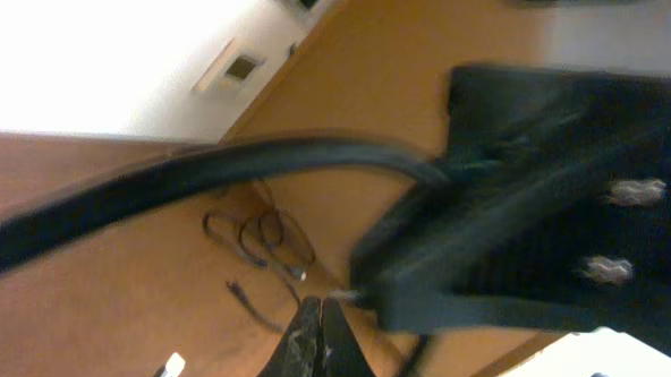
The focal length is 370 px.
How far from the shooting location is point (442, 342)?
863 mm

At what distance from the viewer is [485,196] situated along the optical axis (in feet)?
0.246

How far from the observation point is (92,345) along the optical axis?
14.46 inches

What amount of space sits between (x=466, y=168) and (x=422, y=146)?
30.75 inches

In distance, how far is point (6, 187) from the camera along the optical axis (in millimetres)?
421

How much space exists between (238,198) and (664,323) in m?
0.797

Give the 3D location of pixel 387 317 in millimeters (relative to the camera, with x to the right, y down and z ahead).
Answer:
(10, 26, 73)

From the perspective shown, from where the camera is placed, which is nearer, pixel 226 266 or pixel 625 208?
pixel 625 208

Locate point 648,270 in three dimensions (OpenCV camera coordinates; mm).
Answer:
(79, 21, 94)

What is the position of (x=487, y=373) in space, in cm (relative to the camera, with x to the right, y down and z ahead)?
(34.5, 41.9, 83.8)

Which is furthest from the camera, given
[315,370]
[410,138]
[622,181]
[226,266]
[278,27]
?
[410,138]

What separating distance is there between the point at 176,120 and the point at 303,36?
353 mm

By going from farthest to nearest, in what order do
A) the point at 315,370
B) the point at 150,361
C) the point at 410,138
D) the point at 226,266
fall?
1. the point at 410,138
2. the point at 226,266
3. the point at 150,361
4. the point at 315,370

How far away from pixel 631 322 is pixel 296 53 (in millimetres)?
894

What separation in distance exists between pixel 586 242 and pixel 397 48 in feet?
2.692

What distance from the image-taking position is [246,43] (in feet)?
2.365

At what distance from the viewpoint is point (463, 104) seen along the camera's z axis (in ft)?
0.382

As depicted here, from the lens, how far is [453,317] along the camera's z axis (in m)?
0.083

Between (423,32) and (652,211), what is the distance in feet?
2.688

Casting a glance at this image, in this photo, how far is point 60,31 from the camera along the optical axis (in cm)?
43.2

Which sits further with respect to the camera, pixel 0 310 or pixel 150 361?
pixel 150 361

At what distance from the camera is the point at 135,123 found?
26.34 inches

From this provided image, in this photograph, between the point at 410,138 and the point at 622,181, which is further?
the point at 410,138
